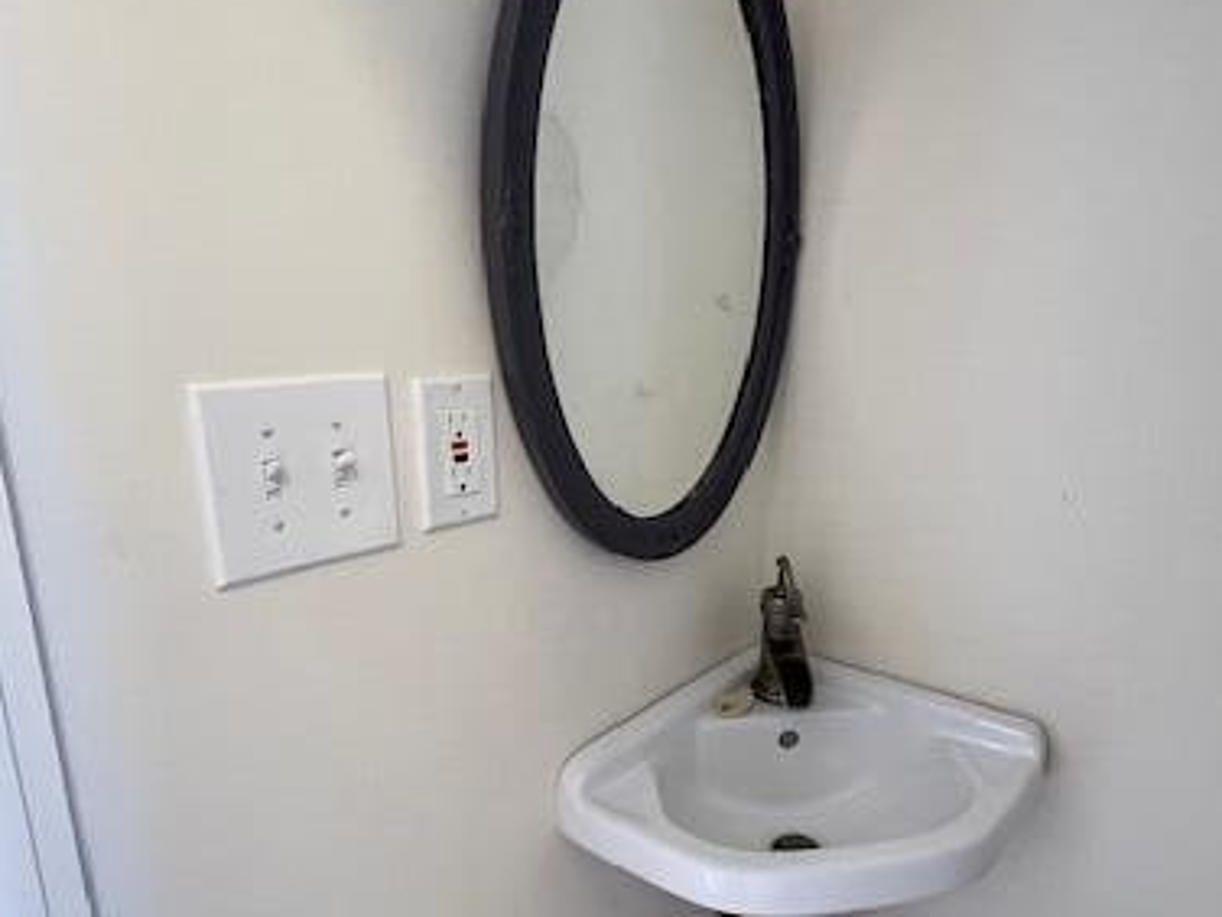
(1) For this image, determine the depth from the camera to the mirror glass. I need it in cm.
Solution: 78.4 cm.
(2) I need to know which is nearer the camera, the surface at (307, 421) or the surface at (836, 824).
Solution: The surface at (307, 421).
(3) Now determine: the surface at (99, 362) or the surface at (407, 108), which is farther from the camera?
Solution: The surface at (407, 108).
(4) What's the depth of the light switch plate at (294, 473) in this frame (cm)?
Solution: 57.6 cm.
